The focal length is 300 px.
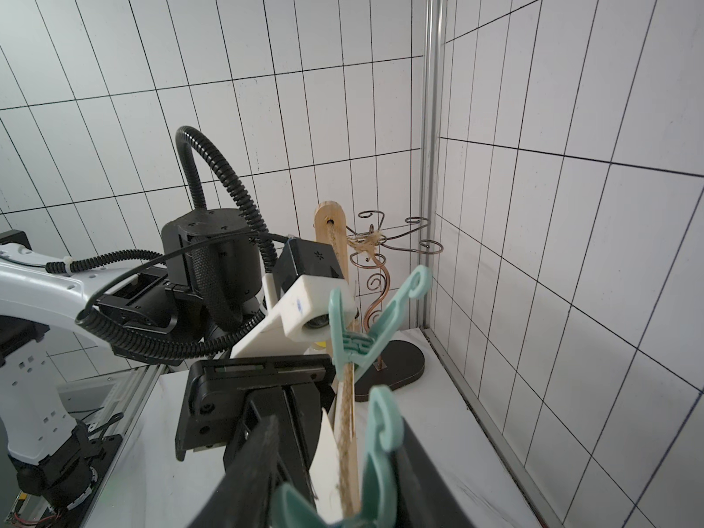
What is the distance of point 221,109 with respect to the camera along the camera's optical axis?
564mm

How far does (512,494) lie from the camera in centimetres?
47.3

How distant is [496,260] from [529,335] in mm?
123

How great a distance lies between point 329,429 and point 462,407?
52.0 centimetres

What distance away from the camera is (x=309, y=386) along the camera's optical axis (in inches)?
7.67

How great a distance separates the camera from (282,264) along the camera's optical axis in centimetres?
16.6

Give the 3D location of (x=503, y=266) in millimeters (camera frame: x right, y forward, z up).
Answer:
(248, 509, -4)

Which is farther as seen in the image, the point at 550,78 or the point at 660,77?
the point at 550,78

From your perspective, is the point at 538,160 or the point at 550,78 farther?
the point at 538,160

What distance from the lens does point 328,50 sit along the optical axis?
570mm

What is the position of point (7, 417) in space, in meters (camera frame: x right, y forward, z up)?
(-0.476, 0.371, -0.197)

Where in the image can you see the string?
(346, 425)

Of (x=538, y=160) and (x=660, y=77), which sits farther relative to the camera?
(x=538, y=160)

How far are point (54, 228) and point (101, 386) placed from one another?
15.08 inches

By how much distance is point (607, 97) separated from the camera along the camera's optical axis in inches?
12.33

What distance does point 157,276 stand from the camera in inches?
10.76

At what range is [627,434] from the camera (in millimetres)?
342

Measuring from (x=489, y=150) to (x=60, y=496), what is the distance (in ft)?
2.880
